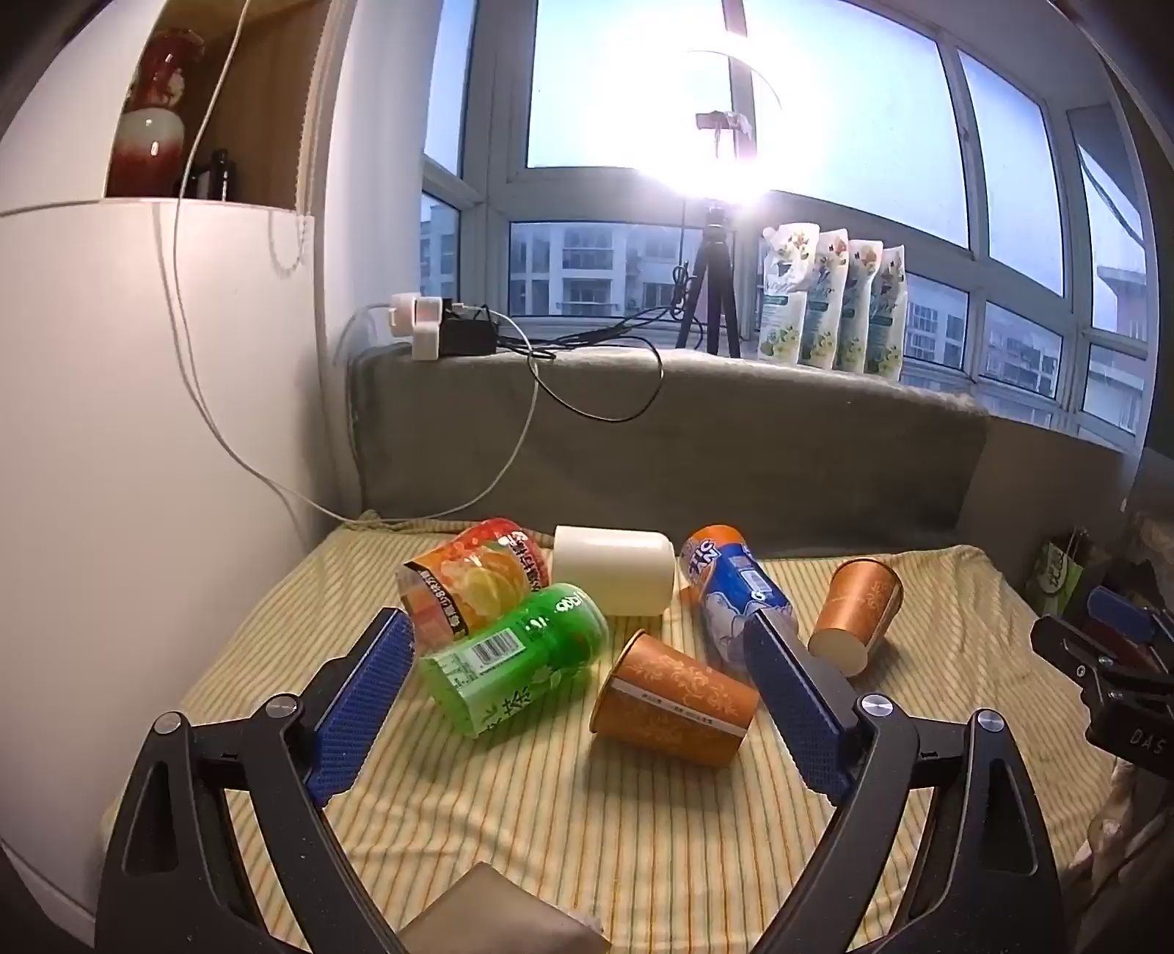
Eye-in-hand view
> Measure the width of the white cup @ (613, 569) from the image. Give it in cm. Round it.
It's about 7cm across.
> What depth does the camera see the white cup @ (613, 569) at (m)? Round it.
Around 0.34m.
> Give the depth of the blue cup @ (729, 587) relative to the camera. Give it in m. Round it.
Roughly 0.31m from the viewpoint.
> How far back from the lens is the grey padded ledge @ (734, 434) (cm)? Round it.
About 46cm.
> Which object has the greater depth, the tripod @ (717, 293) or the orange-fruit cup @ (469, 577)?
Probably the tripod.
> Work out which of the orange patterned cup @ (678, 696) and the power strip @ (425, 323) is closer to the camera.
Closer: the orange patterned cup
